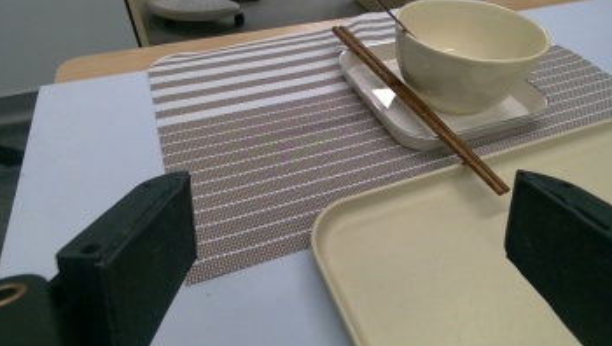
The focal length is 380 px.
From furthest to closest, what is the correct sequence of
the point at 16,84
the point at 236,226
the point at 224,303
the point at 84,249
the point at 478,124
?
the point at 16,84
the point at 478,124
the point at 236,226
the point at 224,303
the point at 84,249

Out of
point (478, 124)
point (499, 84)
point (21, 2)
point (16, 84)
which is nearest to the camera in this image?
point (499, 84)

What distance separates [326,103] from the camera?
33.8 cm

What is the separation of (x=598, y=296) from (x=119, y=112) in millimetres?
340

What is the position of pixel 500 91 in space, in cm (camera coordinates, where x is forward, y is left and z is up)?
(29.0, -15.1, 6.3)

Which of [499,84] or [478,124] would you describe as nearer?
[499,84]

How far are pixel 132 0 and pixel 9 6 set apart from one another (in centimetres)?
32.7

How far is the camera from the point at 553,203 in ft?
0.262

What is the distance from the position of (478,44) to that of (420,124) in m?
0.108

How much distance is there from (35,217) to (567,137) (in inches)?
15.18

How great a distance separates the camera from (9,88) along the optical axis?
122.8cm

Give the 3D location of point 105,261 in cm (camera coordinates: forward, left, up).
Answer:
(6.2, 3.2, -1.4)

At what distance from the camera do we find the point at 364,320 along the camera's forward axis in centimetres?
19.6

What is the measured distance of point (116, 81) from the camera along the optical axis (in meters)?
0.359

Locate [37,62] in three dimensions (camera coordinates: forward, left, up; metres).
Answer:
(1.210, 0.856, 0.355)

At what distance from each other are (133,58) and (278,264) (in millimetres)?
327

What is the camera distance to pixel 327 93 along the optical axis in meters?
0.349

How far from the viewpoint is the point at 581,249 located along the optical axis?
2.83 inches

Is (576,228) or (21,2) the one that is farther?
(21,2)

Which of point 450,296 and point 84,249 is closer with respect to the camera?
point 84,249

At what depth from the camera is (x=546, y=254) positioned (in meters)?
0.082

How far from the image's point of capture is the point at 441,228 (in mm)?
238

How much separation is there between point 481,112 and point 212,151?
22.9 centimetres
